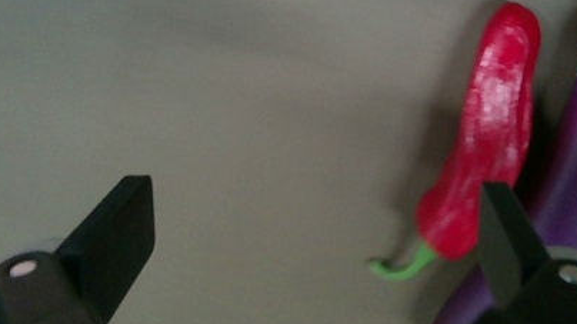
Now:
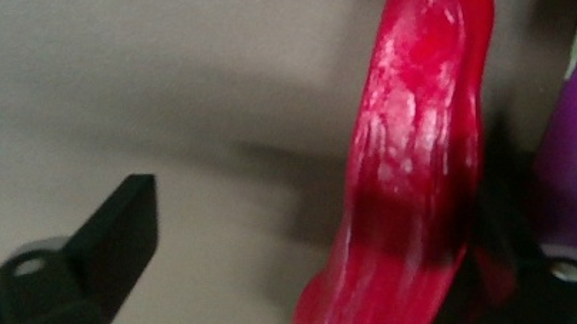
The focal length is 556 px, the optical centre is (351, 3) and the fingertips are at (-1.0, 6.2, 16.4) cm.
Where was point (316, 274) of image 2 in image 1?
[432, 186]
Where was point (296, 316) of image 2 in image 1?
[417, 211]
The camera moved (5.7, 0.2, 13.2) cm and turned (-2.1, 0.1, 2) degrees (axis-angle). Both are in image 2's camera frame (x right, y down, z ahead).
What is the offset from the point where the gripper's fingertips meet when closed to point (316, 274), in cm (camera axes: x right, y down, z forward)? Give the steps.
In image 1: (432, 186)
Lens distortion: small
With the camera's turn undone = (432, 186) rotated by (2.1, -0.1, -2) degrees = (436, 161)
Shift in x = 436 - 316 = 120 px
Pixels from centre = 436 - 351 = 85 px
Depth = (focal length · move right - pixels from centre · move ahead) / shift = (556 · 5.7 - 85 · 13.2) / 120 = (3169.2 - 1122) / 120 = 2047.2 / 120 = 17.1 cm
Right of the camera = (x - centre x) · depth / focal length = (316 - 351) · 17.1 / 556 = -1.1 cm
Down from the camera = (y - centre y) · depth / focal length = (274 - 3) · 17.1 / 556 = 8.3 cm
Offset = (right, down, depth) - fingertips = (-1.1, 8.3, 17.1) - (-1.0, 6.2, 16.4) = (-0.1, 2.1, 0.7) cm
Would the fingertips close on that exact spot? no
